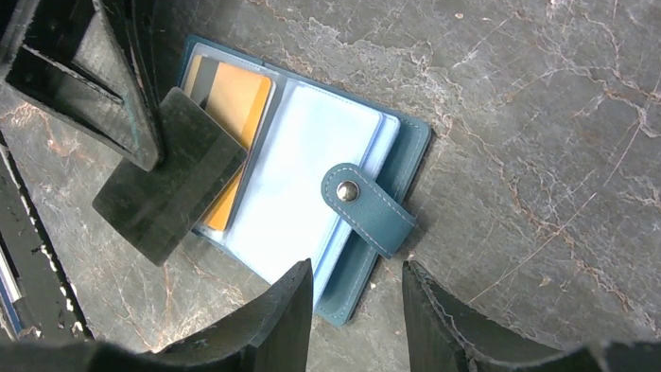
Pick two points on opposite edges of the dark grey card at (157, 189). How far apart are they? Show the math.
Physical size: about 8.3 cm
Opposite edges: (121, 235), (213, 120)
Size in pixels = sqrt((213 - 121)^2 + (235 - 120)^2) = 147 px
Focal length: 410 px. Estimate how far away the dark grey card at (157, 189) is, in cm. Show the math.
Distance from the camera = focal length * physical size / size in pixels = 410 * 8.3 / 147 = 23.1 cm
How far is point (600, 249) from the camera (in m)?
0.159
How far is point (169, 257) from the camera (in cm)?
24.9
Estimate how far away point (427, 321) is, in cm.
9.0
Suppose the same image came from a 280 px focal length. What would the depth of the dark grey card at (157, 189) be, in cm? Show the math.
Distance from the camera = focal length * physical size / size in pixels = 280 * 8.3 / 147 = 15.8 cm
